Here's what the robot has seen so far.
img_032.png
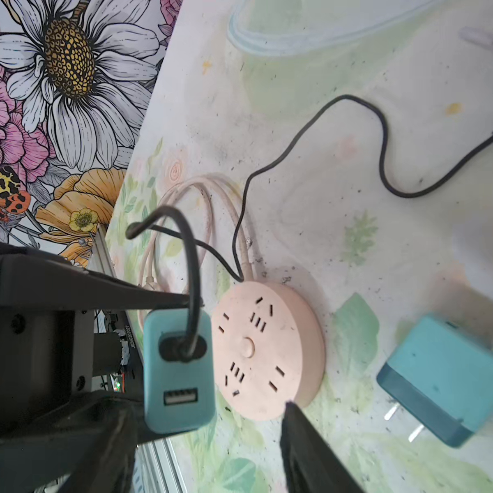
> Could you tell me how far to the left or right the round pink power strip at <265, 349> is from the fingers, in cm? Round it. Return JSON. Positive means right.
{"right_cm": 4}
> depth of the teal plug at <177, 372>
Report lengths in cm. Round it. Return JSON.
{"estimate_cm": 10}
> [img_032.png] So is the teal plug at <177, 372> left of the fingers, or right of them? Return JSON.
{"estimate": "left"}
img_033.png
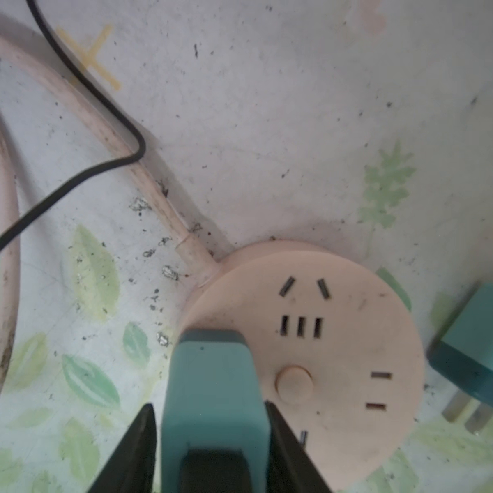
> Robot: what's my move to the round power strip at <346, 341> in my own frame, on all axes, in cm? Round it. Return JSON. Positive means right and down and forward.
{"right_cm": 5, "down_cm": -2, "forward_cm": 2}
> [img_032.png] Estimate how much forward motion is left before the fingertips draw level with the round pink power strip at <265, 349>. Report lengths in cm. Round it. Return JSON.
{"estimate_cm": 10}
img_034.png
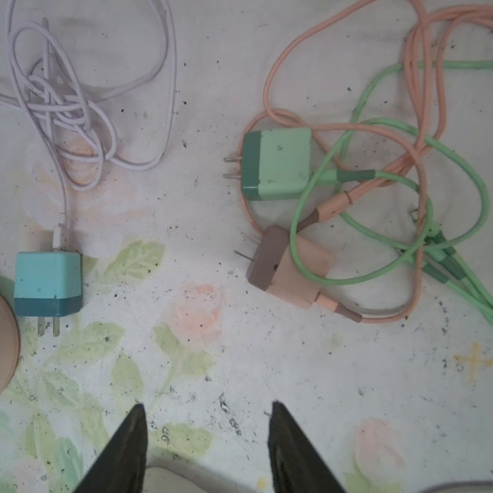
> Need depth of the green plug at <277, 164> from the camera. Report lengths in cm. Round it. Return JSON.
{"estimate_cm": 18}
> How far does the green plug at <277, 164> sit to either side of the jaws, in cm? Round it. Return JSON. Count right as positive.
{"right_cm": 4}
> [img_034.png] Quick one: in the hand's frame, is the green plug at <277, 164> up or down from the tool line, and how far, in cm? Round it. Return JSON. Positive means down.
{"down_cm": -6}
